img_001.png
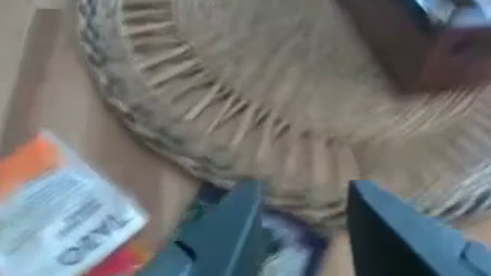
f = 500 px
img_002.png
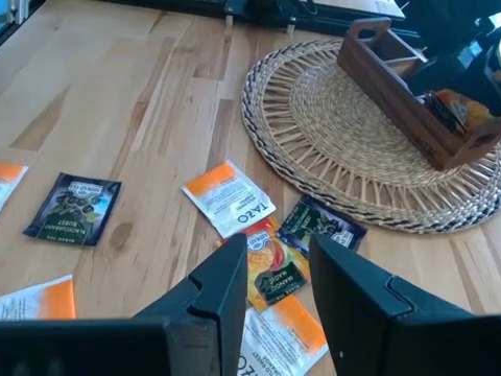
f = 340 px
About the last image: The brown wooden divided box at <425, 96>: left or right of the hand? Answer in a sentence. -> Relative to the gripper, the brown wooden divided box at <425, 96> is on the right.
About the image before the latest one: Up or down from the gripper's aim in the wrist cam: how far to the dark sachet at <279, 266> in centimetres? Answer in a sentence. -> Looking through the wrist camera, the vertical separation between the gripper's forward line and the dark sachet at <279, 266> is 9.8 centimeters down.
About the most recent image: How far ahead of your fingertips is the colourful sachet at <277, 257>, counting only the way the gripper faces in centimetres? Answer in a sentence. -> The gripper's remaining advance to be level with the colourful sachet at <277, 257> is 17.8 centimeters.
